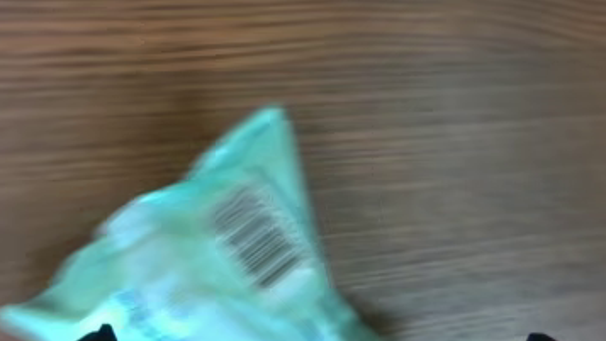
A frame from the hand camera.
For my depth test, please say which of the spot at pixel 48,121 and the spot at pixel 381,44 is the farther object.
Answer: Looks like the spot at pixel 381,44.
For my depth test, please say which of the spot at pixel 521,226 and the spot at pixel 340,114 is the farther object.
Answer: Looks like the spot at pixel 521,226.
For my depth test, please say which of the spot at pixel 4,109 and the spot at pixel 552,60 is the farther object.
Answer: Looks like the spot at pixel 552,60.
What distance is the spot at pixel 537,19 from the camera at?
Answer: I'd estimate 7.3 inches.
